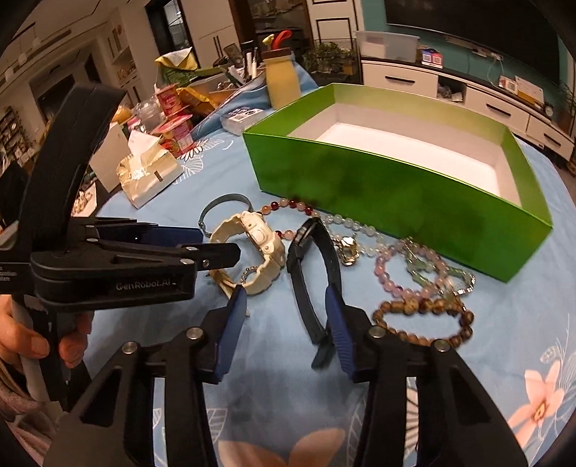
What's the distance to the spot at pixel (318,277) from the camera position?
Estimated at 17.0 cm.

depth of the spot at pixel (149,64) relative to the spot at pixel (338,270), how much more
210.5 cm more distance.

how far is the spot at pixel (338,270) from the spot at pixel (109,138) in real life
About 48.2 cm apart.

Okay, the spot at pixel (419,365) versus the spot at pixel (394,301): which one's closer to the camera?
Closer: the spot at pixel (419,365)

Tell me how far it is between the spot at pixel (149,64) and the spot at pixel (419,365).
About 413.1 cm, straight-line.

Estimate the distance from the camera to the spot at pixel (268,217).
Maybe 22.2 cm.

